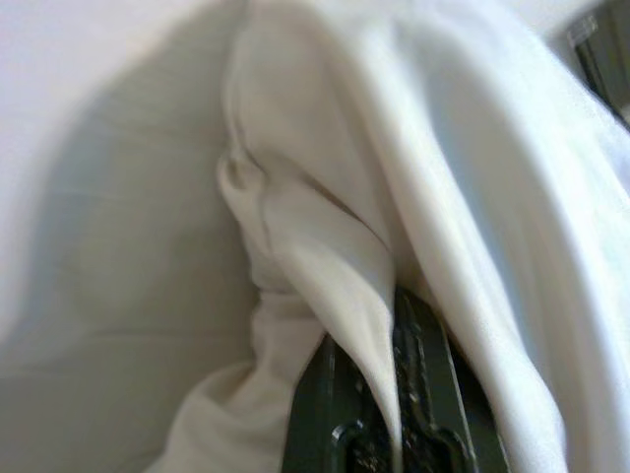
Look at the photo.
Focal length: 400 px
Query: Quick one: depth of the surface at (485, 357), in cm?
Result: Somewhere near 7.1 centimeters.
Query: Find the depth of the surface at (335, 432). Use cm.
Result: 6.2 centimeters, roughly.
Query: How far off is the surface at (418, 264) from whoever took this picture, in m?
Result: I'd estimate 0.085 meters.
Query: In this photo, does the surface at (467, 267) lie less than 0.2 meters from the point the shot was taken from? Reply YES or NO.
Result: YES.
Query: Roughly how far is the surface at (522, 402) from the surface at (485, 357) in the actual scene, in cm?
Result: approx 0.9 centimeters
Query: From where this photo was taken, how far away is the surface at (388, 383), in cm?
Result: The surface at (388, 383) sits about 7.3 centimeters away.
